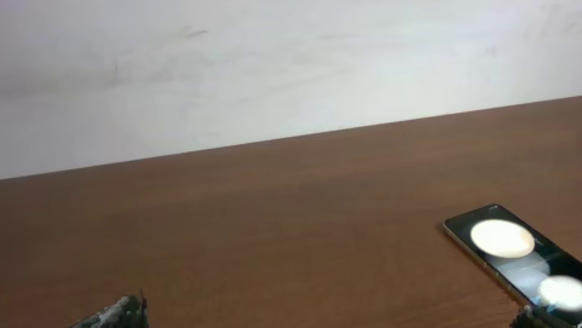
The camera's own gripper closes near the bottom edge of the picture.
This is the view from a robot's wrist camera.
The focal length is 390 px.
Distance from the claw tips to the phone is estimated at 29 centimeters.
